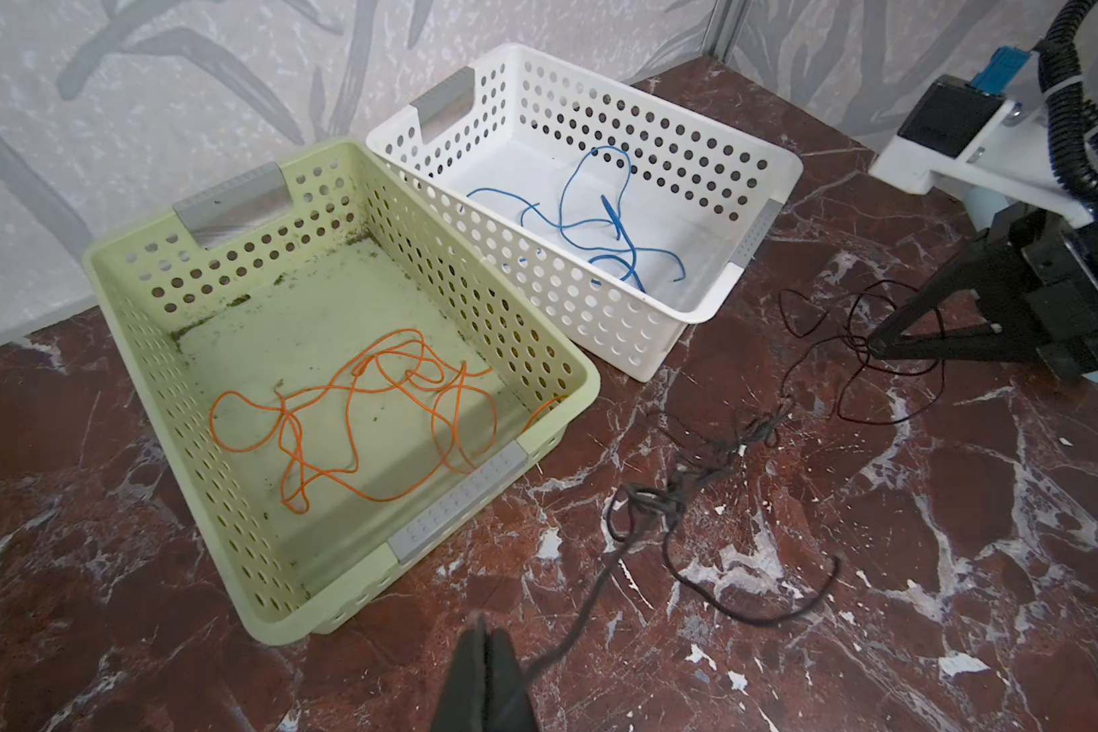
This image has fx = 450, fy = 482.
More than 10 cm wide: is that true of the green basket located at column 254, row 313? Yes or no?

yes

Which lies at a shorter distance from the camera: the white basket located at column 504, row 129 or the green basket located at column 254, row 313?

green basket

